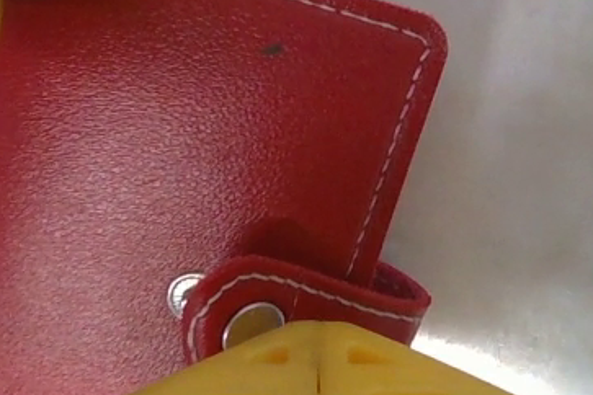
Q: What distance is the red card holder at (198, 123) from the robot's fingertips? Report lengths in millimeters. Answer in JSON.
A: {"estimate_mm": 39}
